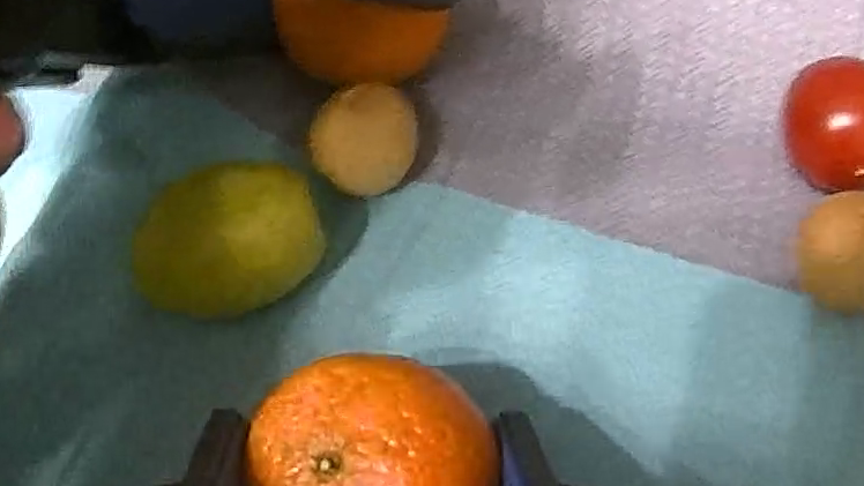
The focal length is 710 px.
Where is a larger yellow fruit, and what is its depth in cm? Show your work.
Location: (230, 234)
Edges: (133, 269), (316, 211)
Size in pixels = √((316 - 133)² + (269 - 211)²) = 192 px
Actual size ≈ 4.3 cm
Distance from the camera = focal length × actual size / size in pixels = 710 × 4.3 / 192 = 15.9 cm
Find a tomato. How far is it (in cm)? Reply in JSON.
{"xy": [846, 114], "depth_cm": 12.5}
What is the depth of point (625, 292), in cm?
14.4
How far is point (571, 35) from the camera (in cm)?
17.9
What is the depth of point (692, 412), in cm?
12.7
